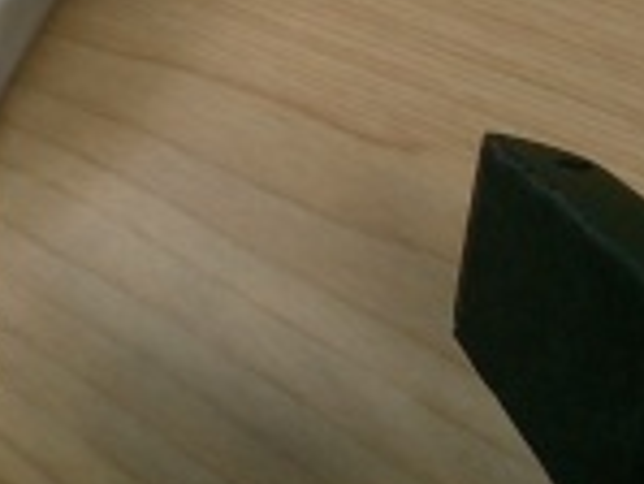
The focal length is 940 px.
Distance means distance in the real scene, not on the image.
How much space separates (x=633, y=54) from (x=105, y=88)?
0.09 metres

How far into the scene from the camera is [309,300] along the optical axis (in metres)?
0.14

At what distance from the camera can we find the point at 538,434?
9.2 centimetres

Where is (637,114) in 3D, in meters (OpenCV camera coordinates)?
(0.047, -0.020, 0.156)

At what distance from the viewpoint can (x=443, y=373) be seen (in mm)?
139

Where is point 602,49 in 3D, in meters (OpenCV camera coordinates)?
(0.044, -0.031, 0.161)

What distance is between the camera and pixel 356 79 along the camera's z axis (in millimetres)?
159

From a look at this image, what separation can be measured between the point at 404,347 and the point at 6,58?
83mm

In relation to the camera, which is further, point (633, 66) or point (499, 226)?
point (633, 66)

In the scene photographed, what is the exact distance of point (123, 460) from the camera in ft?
0.42

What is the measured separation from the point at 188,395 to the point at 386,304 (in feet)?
0.10

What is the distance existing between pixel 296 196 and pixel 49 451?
0.05m

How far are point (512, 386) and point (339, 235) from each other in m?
0.06

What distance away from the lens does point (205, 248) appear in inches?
5.65

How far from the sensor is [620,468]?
0.08 metres

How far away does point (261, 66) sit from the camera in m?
0.16

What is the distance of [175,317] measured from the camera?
0.452ft

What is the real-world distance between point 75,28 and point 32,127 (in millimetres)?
23

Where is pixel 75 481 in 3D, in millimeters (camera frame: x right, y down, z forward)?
(-33, 32, 125)
